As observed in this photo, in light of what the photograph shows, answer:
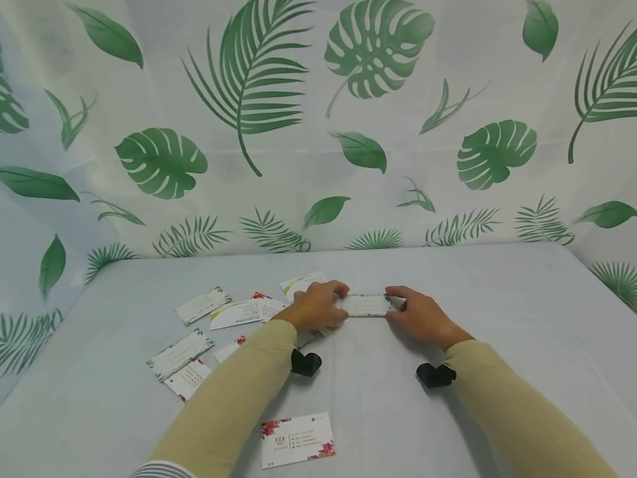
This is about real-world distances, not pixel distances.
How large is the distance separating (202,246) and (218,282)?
0.386 feet

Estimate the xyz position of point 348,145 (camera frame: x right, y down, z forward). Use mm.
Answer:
(51, -177, 547)

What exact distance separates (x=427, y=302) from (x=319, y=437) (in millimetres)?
250

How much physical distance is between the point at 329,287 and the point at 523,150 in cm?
43.9

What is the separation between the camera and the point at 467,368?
38.5 cm

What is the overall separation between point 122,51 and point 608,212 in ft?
2.92

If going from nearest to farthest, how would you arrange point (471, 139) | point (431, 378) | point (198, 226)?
point (431, 378), point (471, 139), point (198, 226)

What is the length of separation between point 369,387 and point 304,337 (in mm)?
130

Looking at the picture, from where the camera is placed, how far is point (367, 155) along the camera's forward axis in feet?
1.83

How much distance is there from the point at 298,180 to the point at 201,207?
0.21 meters

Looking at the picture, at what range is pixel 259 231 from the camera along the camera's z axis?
2.263ft

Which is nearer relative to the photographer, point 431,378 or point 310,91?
point 431,378

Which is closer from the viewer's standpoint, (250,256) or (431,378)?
(431,378)

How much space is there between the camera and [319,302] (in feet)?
1.62

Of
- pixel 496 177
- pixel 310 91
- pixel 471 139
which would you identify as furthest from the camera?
pixel 496 177

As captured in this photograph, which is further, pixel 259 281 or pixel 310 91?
pixel 259 281

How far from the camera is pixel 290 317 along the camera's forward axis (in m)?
0.46

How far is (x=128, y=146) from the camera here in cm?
54.6

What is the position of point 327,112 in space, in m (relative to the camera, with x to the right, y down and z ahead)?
(0.014, -0.223, 0.511)

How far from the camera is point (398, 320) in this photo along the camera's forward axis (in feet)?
1.68

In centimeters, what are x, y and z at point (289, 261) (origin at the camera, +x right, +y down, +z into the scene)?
(-6.4, 5.3, 69.9)

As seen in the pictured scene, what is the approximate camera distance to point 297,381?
0.47 meters

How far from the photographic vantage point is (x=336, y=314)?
1.723ft
